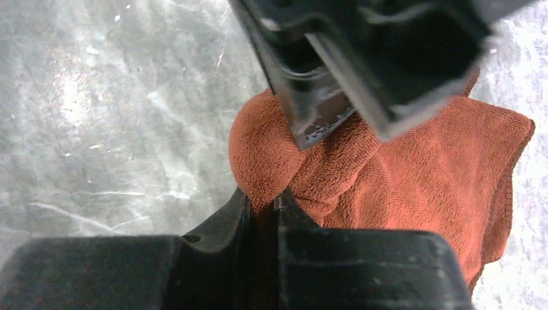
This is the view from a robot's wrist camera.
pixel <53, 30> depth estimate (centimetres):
12.8
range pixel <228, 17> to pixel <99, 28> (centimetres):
6.2
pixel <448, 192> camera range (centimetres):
18.1
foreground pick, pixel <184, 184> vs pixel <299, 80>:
pixel <299, 80>
